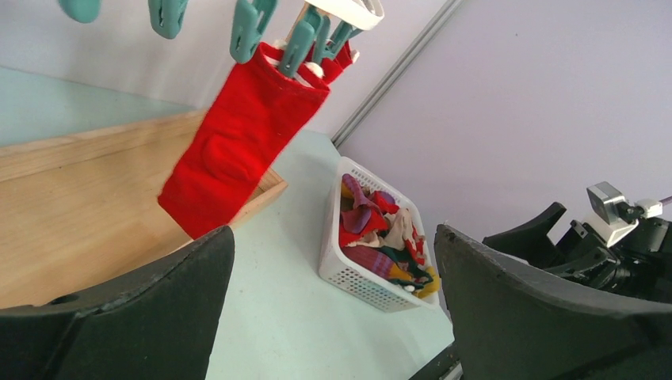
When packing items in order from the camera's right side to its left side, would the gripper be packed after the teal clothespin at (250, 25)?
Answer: no
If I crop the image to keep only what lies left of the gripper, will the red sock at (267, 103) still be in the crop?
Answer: yes
